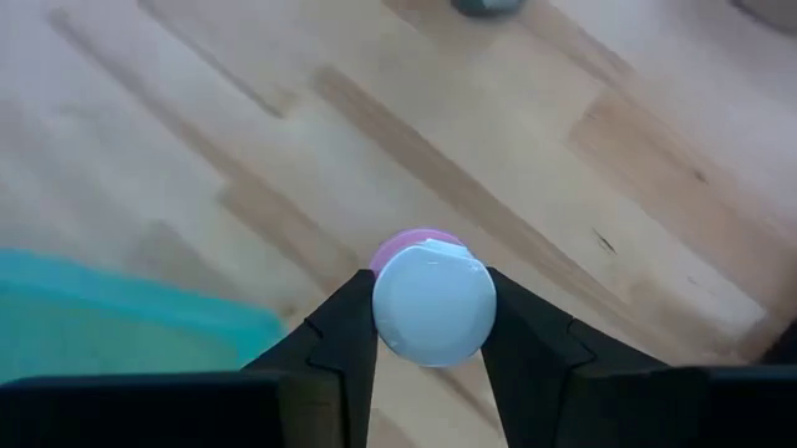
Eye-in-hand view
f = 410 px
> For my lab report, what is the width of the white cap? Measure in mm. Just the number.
26
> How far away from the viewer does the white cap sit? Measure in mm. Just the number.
87
